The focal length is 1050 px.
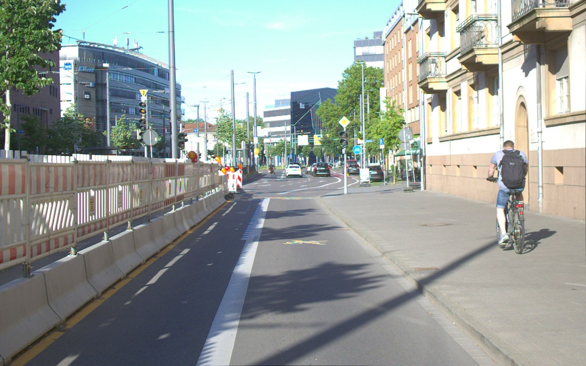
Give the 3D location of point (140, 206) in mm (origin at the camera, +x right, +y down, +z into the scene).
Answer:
(-2277, 414, 15861)

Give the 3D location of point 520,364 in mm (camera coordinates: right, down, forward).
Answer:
(1696, 1359, 7737)

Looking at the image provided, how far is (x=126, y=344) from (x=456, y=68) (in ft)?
113

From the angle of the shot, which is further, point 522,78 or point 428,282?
point 522,78

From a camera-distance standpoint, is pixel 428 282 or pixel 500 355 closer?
pixel 500 355

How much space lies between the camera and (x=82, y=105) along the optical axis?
255 ft

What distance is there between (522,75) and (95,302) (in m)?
20.7

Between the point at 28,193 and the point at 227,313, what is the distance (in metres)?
2.72

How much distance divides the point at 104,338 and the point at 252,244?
1052 cm

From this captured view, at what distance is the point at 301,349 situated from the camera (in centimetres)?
879

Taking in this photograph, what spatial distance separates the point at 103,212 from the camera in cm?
1286

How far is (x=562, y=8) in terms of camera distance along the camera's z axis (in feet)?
75.8

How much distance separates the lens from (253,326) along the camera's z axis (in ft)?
32.9

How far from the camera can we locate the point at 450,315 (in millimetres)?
10782

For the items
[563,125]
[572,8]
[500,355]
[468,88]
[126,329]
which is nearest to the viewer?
[500,355]

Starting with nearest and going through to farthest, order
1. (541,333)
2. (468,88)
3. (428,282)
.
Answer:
(541,333) → (428,282) → (468,88)

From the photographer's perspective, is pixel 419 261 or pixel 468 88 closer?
pixel 419 261

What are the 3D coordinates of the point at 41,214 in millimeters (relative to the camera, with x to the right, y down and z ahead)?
(-2294, 319, 9618)

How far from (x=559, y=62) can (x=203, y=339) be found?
18.4m

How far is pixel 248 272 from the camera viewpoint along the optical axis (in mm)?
14745

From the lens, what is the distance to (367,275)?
1467cm

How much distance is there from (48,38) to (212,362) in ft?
41.0

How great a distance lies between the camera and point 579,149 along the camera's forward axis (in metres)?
23.8
